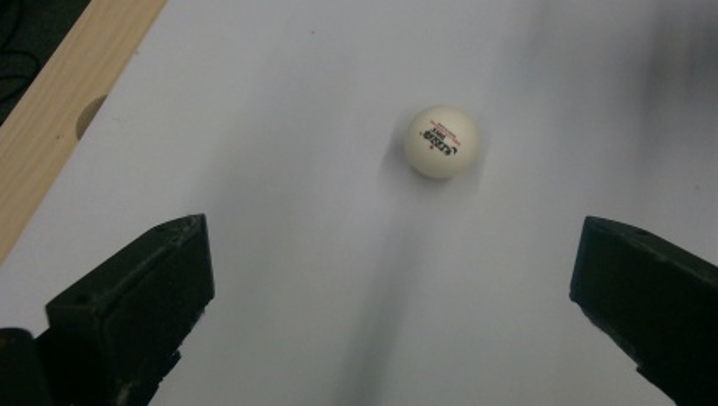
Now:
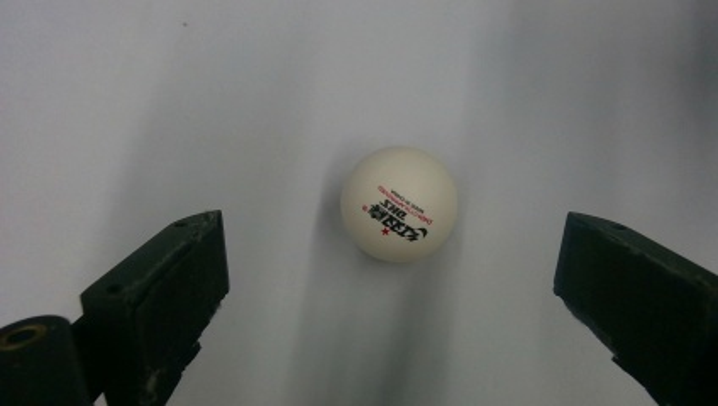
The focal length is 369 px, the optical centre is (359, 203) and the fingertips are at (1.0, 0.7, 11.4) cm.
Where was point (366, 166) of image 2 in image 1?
[423, 112]
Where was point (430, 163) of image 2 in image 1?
[464, 115]
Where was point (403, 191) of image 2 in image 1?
[445, 124]
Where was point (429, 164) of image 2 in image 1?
[462, 116]
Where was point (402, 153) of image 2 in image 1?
[446, 107]
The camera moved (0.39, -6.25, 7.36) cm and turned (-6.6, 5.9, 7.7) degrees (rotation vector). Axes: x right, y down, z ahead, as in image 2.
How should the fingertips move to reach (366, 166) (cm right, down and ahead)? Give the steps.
Match in image 1: (423, 112)
Lens distortion: small
Without the rotation = (423, 112) rotated by (6.6, -5.9, -7.7) degrees = (370, 61)
Disparity in y = 61 − 166 = -105 px
Pixels from centre = 61 − 203 = -142 px
Depth = (focal length × move down − pixels from centre × move ahead) / disparity = (369 × (-6.25) − (-142) × 7.36) / (-105) = (-2306.25 − (-1045.12)) / (-105) = -1261.13 / (-105) = 12.0 cm
Right of the camera = (x − centre x) × depth / focal length = (366 − 359) × 12.0 / 369 = 0.2 cm
Down from the camera = (y − centre y) × depth / focal length = (166 − 203) × 12.0 / 369 = -1.2 cm
Offset = (right, down, depth) − fingertips = (0.2, -1.2, 12.0) − (1.0, 0.7, 11.4) = (-0.8, -1.9, 0.6) cm
Between the fingers? maybe
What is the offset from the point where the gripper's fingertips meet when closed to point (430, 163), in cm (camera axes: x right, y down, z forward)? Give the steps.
Match in image 1: (464, 115)
Lens distortion: small
Without the rotation = (464, 115) rotated by (6.6, -5.9, -7.7) degrees = (411, 60)
Disparity in y = 60 − 163 = -103 px
Pixels from centre = 60 − 203 = -143 px
Depth = (focal length × move down − pixels from centre × move ahead) / disparity = (369 × (-6.25) − (-143) × 7.36) / (-103) = (-2306.25 − (-1052.48)) / (-103) = -1253.77 / (-103) = 12.2 cm
Right of the camera = (x − centre x) × depth / focal length = (430 − 359) × 12.2 / 369 = 2.3 cm
Down from the camera = (y − centre y) × depth / focal length = (163 − 203) × 12.2 / 369 = -1.3 cm
Offset = (right, down, depth) − fingertips = (2.3, -1.3, 12.2) − (1.0, 0.7, 11.4) = (1.3, -2.0, 0.8) cm
Between the fingers? maybe
